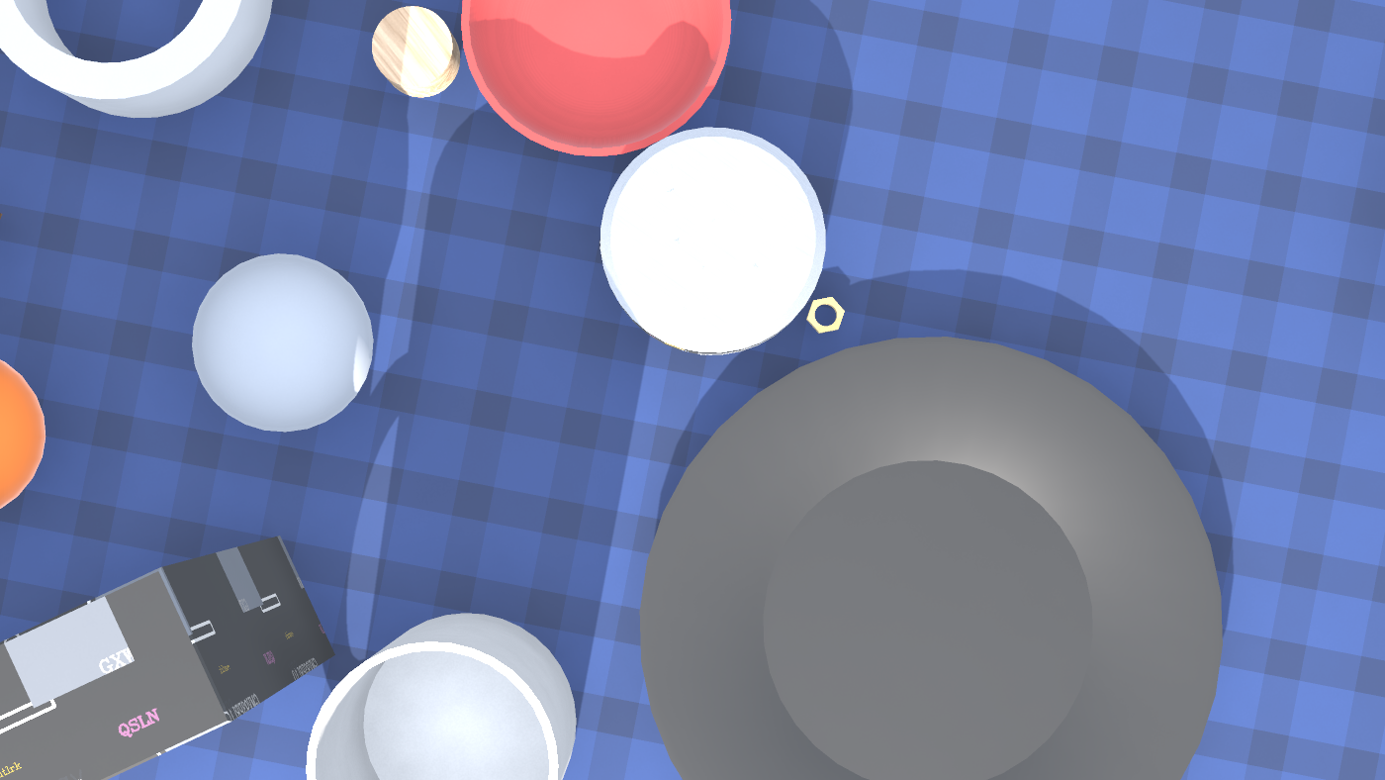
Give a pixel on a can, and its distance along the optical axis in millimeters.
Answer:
(712, 241), 796 millimeters

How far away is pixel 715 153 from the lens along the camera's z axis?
79.7 centimetres

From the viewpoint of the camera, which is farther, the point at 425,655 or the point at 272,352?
the point at 425,655

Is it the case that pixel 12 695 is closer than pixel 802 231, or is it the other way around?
pixel 12 695

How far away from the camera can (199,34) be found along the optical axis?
30.89 inches

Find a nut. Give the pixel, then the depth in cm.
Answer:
[825,302], 82.4 cm

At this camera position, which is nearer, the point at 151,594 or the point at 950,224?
the point at 151,594

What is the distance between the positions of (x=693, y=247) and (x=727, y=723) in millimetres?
183

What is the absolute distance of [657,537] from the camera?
0.815 metres

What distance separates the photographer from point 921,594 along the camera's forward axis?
0.825 m

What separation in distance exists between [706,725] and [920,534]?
4.36 inches

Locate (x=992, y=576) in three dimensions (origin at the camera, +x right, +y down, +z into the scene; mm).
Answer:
(116, 72, 825)

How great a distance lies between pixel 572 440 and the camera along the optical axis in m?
0.830

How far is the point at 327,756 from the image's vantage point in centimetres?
74.4

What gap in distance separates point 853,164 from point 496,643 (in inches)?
9.26

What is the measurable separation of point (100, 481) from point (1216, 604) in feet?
1.424

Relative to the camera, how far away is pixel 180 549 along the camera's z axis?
830 millimetres

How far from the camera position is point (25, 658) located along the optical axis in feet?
2.106

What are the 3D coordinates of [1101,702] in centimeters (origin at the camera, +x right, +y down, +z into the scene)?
(15.8, 12.0, 82.1)
